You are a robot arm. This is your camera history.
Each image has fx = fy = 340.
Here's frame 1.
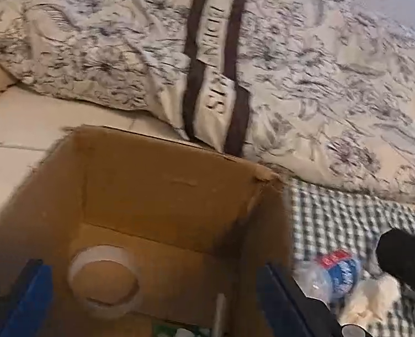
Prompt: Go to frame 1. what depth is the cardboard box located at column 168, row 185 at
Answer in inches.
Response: 14.2 inches.

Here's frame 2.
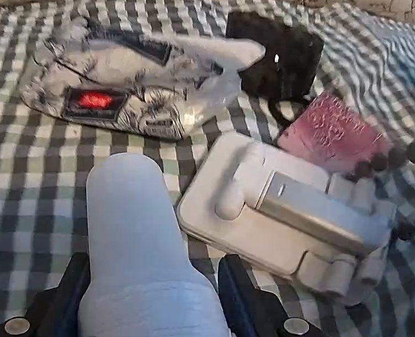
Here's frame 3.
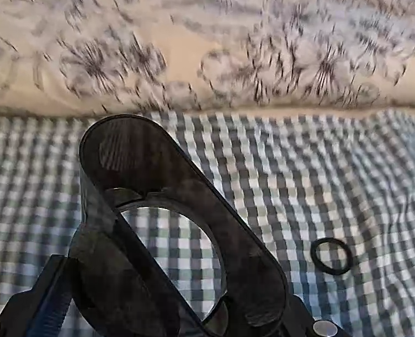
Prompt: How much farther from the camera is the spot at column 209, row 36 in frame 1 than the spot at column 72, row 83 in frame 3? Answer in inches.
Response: 15.4 inches.

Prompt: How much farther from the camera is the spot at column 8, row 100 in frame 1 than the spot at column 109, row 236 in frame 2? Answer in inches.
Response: 21.3 inches.

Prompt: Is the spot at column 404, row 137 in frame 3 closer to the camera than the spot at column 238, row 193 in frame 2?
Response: No.

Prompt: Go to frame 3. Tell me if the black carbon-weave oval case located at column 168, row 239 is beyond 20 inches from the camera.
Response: No.

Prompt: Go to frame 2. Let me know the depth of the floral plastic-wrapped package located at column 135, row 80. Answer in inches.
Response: 7.1 inches.

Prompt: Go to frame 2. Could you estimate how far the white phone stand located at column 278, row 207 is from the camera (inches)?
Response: 6.1 inches.

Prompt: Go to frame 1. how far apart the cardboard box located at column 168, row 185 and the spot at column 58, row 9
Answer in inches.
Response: 18.6 inches.

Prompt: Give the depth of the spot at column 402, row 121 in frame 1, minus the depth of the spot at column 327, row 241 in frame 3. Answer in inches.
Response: 14.0 inches.

